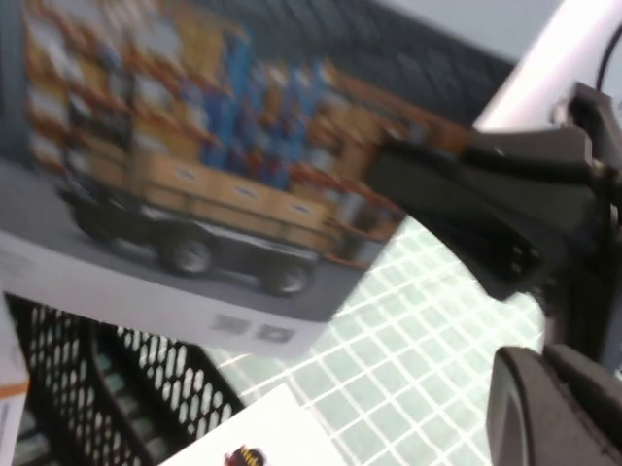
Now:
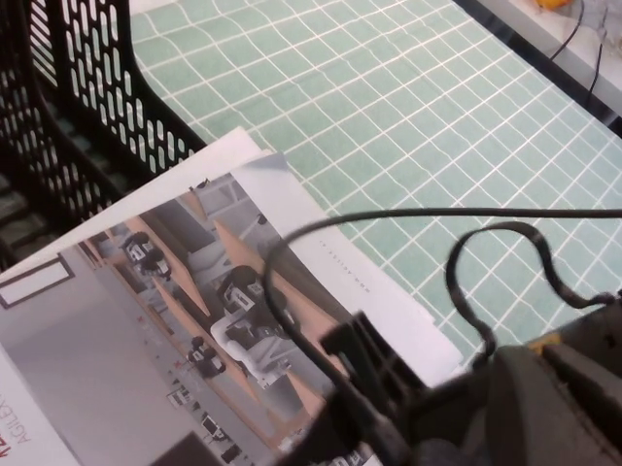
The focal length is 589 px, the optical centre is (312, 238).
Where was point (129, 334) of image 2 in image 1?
out of view
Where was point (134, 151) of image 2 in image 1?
[168, 394]
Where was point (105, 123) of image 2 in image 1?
[144, 363]
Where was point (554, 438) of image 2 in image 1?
on the gripper
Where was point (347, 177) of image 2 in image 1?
[378, 430]
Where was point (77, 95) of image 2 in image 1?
[121, 332]
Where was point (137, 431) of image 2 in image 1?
out of view
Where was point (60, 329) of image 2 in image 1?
out of view
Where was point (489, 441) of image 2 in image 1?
on the gripper
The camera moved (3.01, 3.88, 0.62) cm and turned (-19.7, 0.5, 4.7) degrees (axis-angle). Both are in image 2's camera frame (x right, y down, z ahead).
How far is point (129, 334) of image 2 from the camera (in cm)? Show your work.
Match in image 1: out of view, so can't triangulate
Estimated depth ≈ 36.7 cm
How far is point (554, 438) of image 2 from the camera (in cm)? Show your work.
Match in image 1: it moves with the camera, so can't triangulate
Estimated depth ≈ 8.1 cm
